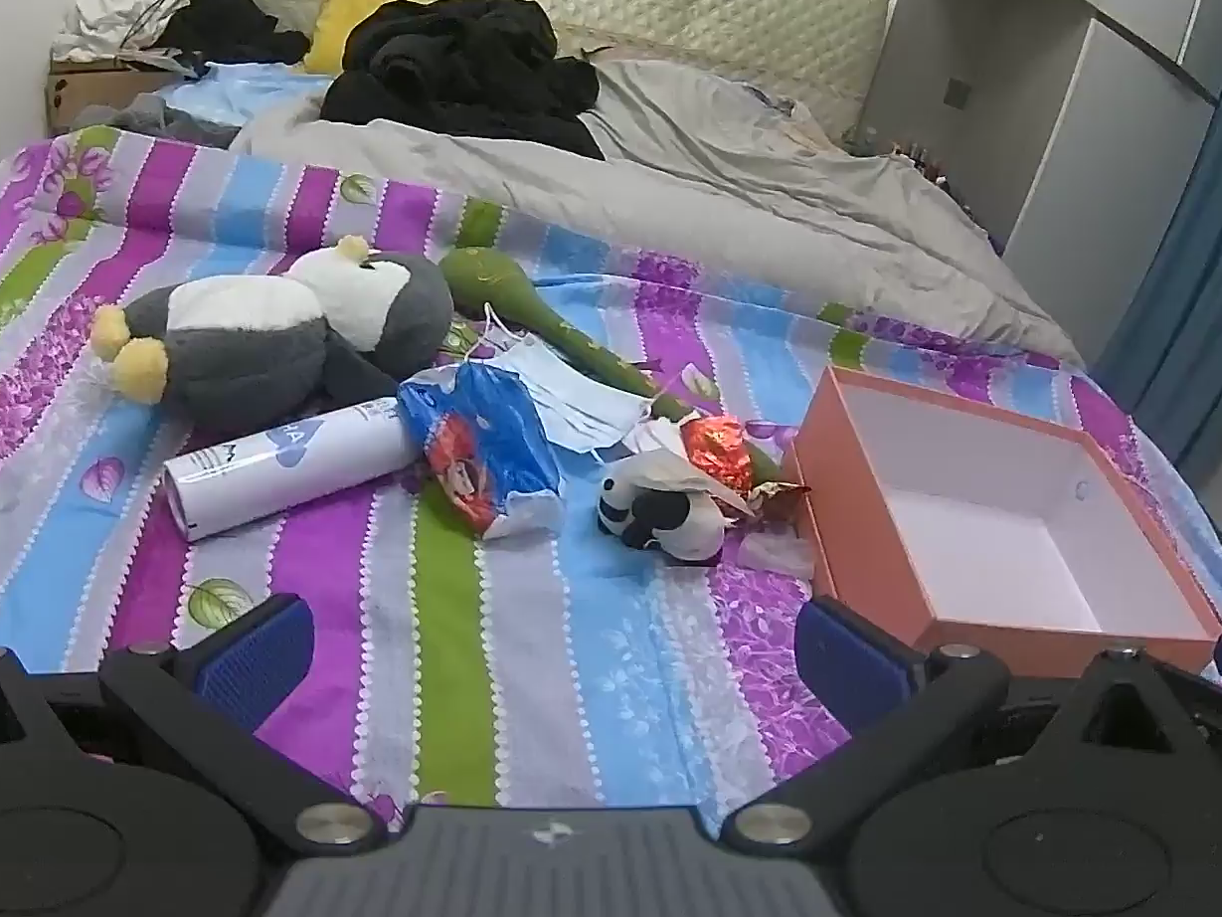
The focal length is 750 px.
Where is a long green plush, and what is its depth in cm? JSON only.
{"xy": [483, 278], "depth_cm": 80.8}
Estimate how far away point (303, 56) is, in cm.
173.1
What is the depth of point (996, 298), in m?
1.038
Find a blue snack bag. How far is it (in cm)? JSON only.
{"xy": [471, 422], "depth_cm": 58.2}
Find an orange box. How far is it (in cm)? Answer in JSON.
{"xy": [963, 520], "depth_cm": 68.8}
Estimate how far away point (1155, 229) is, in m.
1.889
